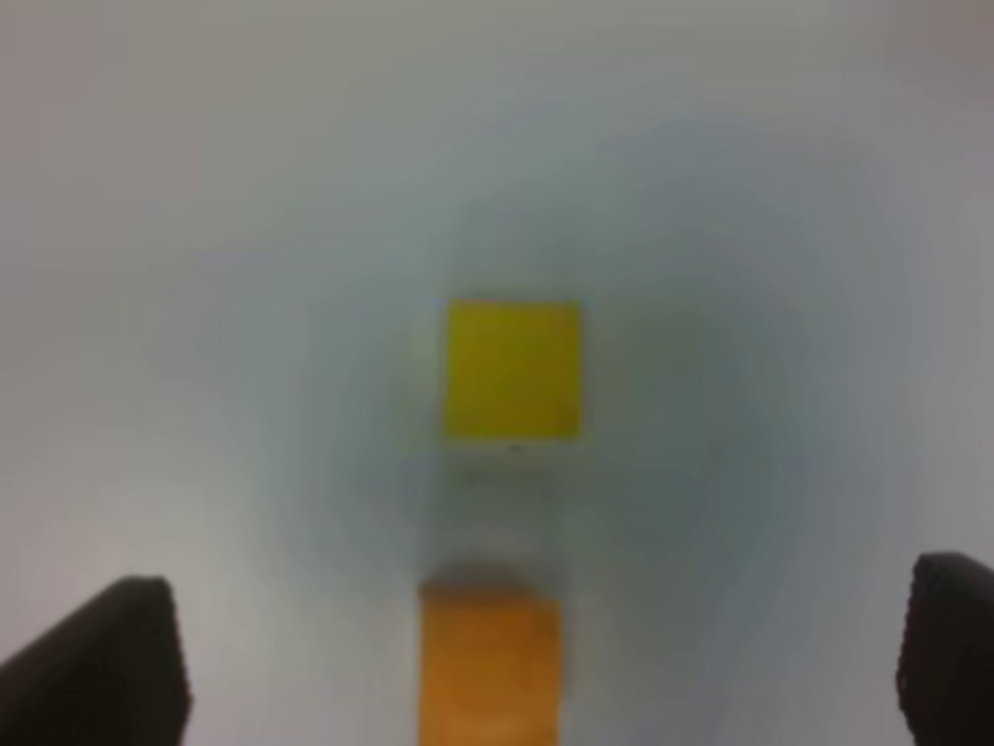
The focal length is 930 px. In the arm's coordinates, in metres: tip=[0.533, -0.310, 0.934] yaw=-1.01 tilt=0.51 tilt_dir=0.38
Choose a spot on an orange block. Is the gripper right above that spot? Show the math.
Orange block: pixel (491, 644)
Where the gripper would land: (451, 536)
Offset right in the picture: about 0.009 m
Offset up in the picture: about -0.028 m
Picture right, in the arm's axes = (cos(yaw), sin(yaw)) = (cos(-1.01), sin(-1.01)) = (0.532, -0.847)
Picture up, in the arm's axes = (-sin(yaw), cos(yaw)) = (0.847, 0.532)
Move = offset right * picture right + offset up * picture up = 0.009 * (0.532, -0.847) + (-0.028) * (0.847, 0.532) = (-0.019, -0.023) m
Target = tip + move = (0.533, -0.310) + (-0.019, -0.023) = (0.514, -0.333) m
Distance to move = sqrt((-0.019)^2 + (-0.023)^2) = 0.030 m
Lined up (within 0.02 m)? 0.030 >= 0.02, so no
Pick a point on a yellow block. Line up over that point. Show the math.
Yellow block: pixel (513, 366)
Where the gripper would land: (451, 536)
Offset right in the picture: about 0.016 m
Offset up in the picture: about 0.051 m
Picture right, in the arm's axes = (cos(yaw), sin(yaw)) = (cos(-1.01), sin(-1.01)) = (0.532, -0.847)
Picture up, in the arm's axes = (-sin(yaw), cos(yaw)) = (0.847, 0.532)
Move = offset right * picture right + offset up * picture up = 0.016 * (0.532, -0.847) + 0.051 * (0.847, 0.532) = (0.052, 0.014) m
Target = tip + move = (0.533, -0.310) + (0.052, 0.014) = (0.585, -0.296) m
Distance to move = sqrt(0.052^2 + 0.014^2) = 0.054 m
Lined up to begin with (within 0.02 m)? 0.054 >= 0.02, so no
